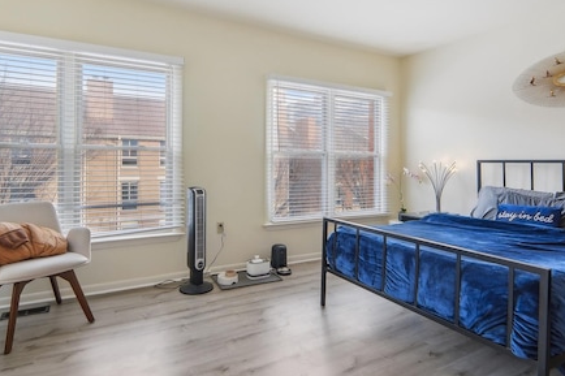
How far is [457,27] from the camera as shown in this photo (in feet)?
11.6

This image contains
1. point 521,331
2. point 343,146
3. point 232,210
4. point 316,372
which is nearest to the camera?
point 521,331

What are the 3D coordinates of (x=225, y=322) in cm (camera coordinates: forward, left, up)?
(249, 40, -94)

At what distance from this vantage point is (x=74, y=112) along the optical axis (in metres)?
2.79

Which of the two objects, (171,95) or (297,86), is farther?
(297,86)

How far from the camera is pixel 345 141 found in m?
4.21

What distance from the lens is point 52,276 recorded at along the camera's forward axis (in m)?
2.48

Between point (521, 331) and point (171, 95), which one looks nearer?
point (521, 331)

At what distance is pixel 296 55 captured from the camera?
12.4 feet

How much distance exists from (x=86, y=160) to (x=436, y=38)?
384cm

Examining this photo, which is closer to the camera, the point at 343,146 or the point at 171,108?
the point at 171,108

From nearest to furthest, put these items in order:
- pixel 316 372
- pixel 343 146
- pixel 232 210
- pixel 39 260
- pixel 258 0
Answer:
pixel 316 372, pixel 39 260, pixel 258 0, pixel 232 210, pixel 343 146

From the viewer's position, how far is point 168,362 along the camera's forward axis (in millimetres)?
2003

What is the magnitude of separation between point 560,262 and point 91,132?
340 cm

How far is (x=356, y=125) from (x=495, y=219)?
187cm

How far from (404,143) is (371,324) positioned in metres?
2.82

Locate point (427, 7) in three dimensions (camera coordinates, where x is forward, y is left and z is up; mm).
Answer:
(3078, -1344, 1687)

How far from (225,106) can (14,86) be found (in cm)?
170

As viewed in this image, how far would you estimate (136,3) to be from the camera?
2.95 m

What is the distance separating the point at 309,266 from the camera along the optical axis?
381cm

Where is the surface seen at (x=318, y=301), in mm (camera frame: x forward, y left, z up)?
(2860, -289, -911)

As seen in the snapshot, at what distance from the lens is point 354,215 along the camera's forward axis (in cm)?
432

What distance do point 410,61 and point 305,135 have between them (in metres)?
1.85
